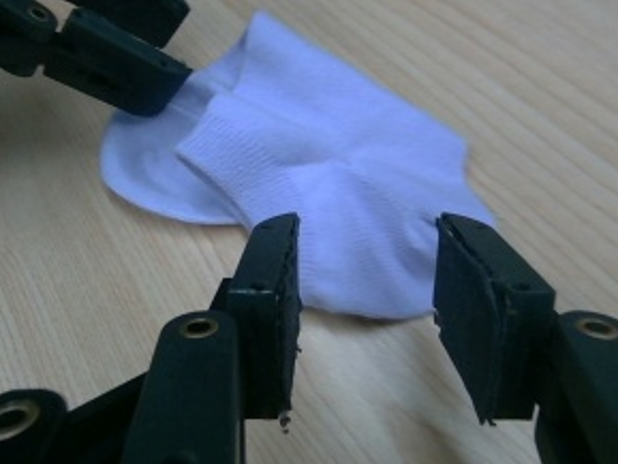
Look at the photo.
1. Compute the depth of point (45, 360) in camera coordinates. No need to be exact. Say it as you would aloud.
Fourteen centimetres
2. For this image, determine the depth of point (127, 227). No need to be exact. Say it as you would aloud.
Sixteen centimetres
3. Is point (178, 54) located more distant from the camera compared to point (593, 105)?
Yes
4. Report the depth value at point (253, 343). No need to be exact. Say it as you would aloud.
Seven centimetres
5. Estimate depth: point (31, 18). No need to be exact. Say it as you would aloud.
Thirteen centimetres
